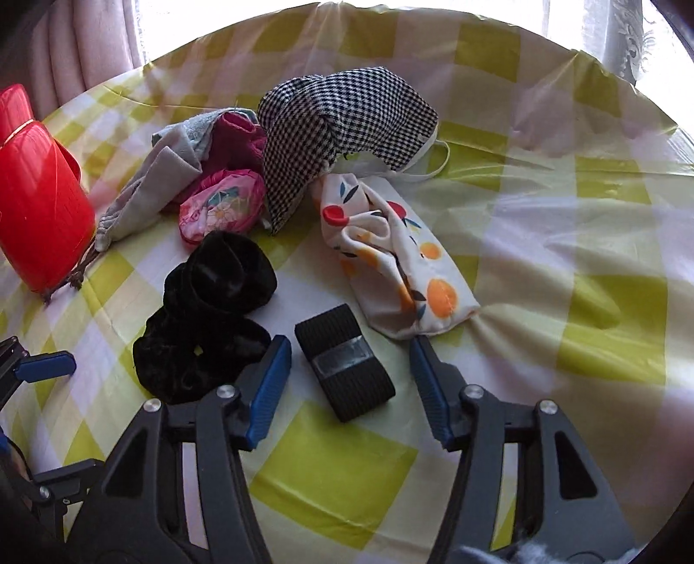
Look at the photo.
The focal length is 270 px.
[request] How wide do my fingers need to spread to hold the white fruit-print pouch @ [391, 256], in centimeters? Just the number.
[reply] 5.5
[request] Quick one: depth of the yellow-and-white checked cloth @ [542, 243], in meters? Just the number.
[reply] 0.119
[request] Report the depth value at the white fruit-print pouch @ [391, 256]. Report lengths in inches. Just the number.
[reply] 4.9
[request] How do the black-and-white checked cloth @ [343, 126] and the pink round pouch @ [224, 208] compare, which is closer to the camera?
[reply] black-and-white checked cloth
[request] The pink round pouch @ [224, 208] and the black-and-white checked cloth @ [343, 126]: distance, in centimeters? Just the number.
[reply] 9.3
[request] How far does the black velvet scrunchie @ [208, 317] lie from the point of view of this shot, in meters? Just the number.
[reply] 0.105
